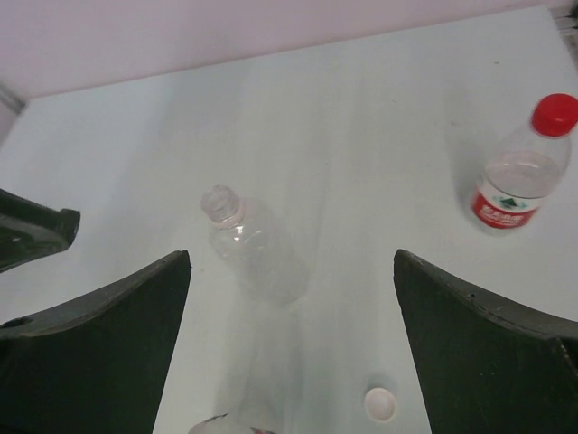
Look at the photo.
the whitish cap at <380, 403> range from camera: 35.0cm
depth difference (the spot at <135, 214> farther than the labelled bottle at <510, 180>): 23.6cm
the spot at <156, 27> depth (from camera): 67.0cm
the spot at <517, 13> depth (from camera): 57.5cm
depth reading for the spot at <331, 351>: 39.2cm
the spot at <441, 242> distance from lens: 42.0cm
